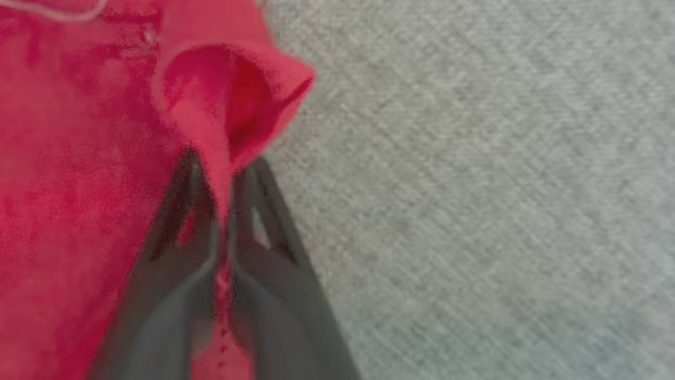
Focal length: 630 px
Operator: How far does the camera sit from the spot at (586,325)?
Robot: Around 12.2cm.
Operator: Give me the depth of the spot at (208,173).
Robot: Around 8.5cm.
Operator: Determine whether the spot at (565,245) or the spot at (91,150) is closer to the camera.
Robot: The spot at (91,150).
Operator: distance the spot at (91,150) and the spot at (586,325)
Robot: Around 8.9cm.
